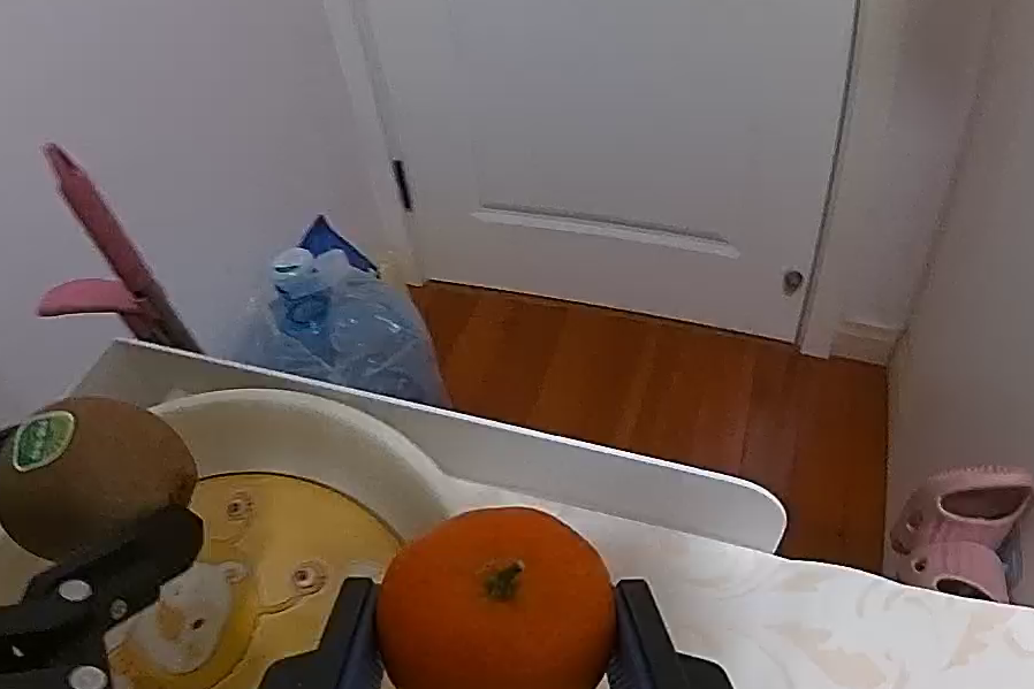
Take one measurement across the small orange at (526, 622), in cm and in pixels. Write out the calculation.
Actual size ≈ 3.7 cm
Opposite edges: (377, 622), (614, 622)
Apparent size = 614 − 377 = 237 px
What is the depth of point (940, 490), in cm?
51.6
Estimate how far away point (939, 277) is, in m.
0.91
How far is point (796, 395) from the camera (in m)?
1.17
